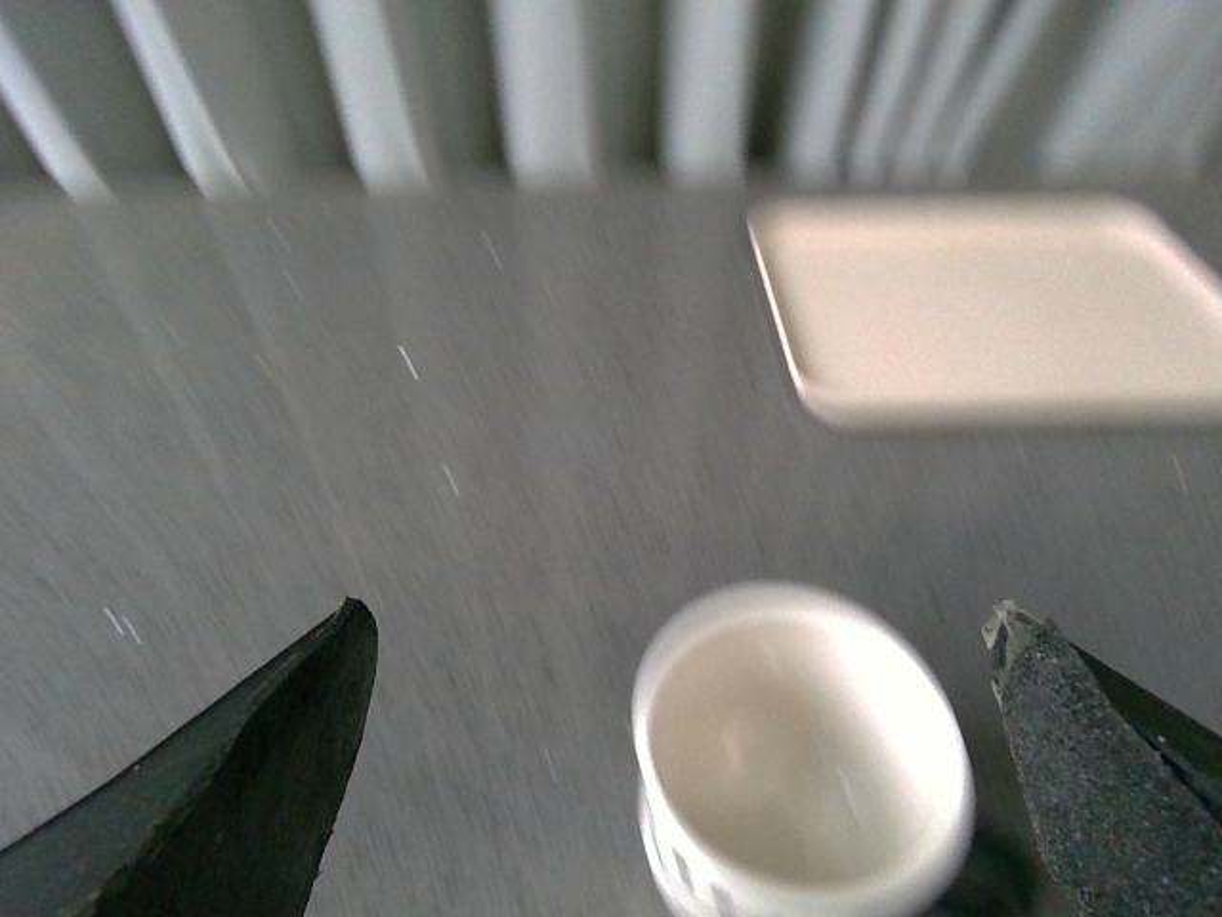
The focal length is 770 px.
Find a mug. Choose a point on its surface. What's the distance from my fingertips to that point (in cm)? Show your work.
Where the fingertips would meet: at (675, 631), depth ≈ 10.2 cm
Mug: at (800, 755), depth ≈ 29.5 cm
Ahead = object depth - fingertip depth = 29.5 - 10.2 = 19.3 cm
Right of the fingertips ≈ 6.6 cm
Down from the fingertips ≈ 8.9 cm
Distance = sqrt(ahead^2 + right^2 + down^2) = sqrt(19.3^2 + 6.6^2 + 8.9^2) = 22.3 cm
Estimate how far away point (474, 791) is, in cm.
28.9
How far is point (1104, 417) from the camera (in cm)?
42.6
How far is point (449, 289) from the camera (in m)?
0.510
